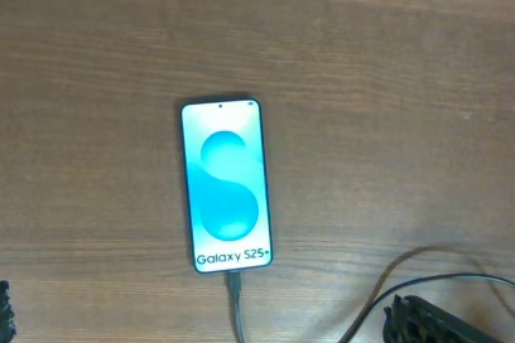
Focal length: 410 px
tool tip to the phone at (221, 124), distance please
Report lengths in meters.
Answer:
0.30 meters
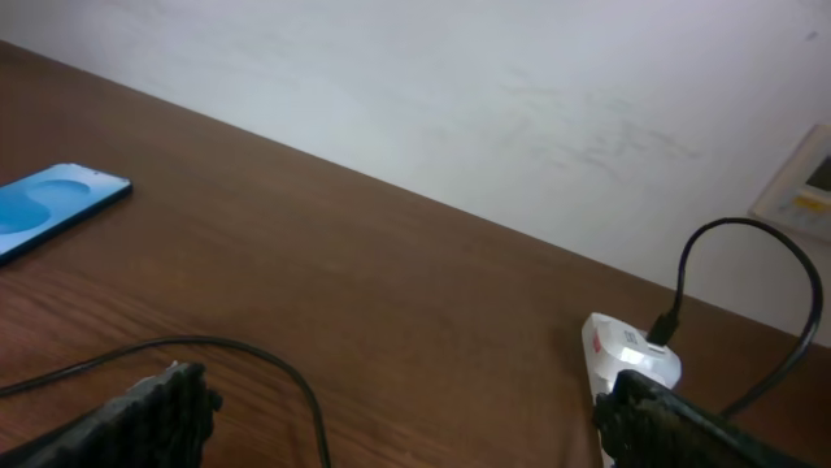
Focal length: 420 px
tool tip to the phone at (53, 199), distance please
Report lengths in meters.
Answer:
0.43 meters
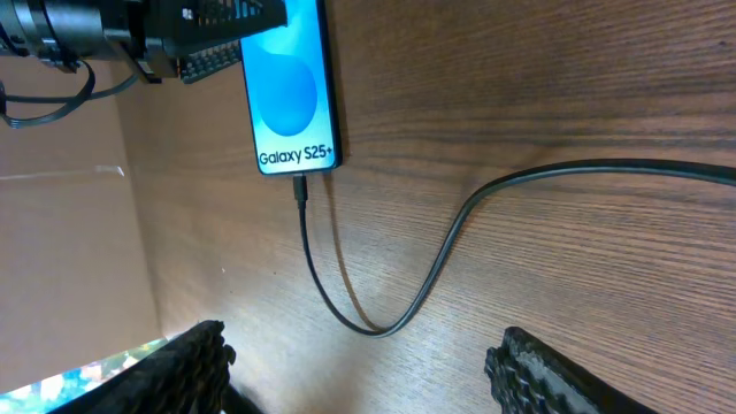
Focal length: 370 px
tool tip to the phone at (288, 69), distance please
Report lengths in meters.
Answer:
0.23 meters
